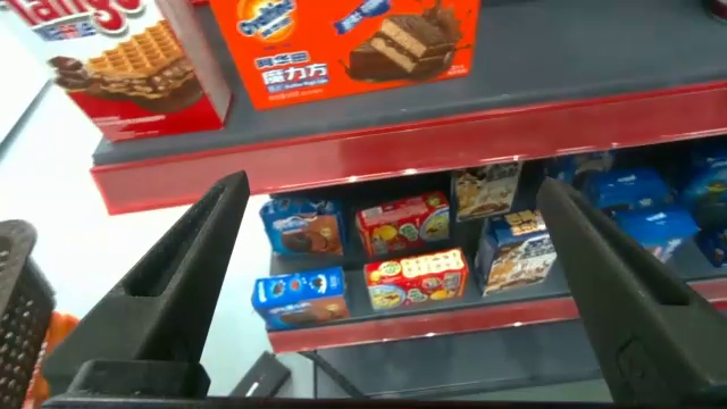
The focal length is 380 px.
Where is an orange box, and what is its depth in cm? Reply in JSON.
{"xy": [341, 47], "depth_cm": 21.2}
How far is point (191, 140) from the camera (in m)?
0.231
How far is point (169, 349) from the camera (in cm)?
7.8
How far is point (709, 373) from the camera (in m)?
0.066
